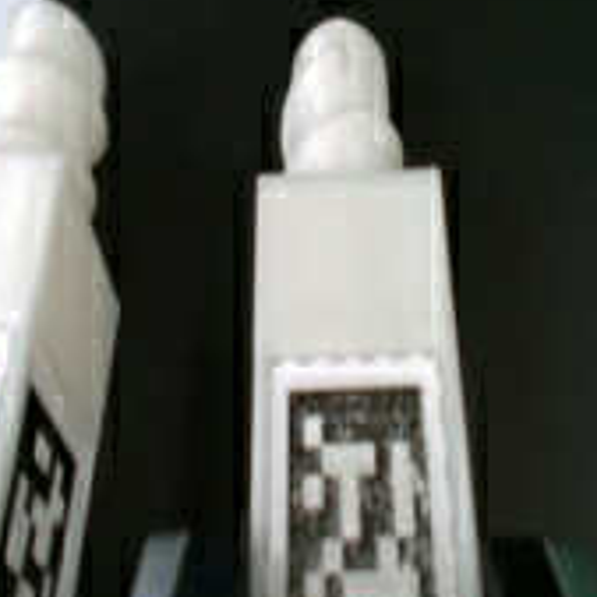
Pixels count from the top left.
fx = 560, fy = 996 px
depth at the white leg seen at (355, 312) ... 0.080 metres
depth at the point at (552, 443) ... 0.106 metres
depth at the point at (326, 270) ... 0.083 metres
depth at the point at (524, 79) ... 0.132 metres
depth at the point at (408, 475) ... 0.072 metres
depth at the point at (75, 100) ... 0.099 metres
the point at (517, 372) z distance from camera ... 0.110 metres
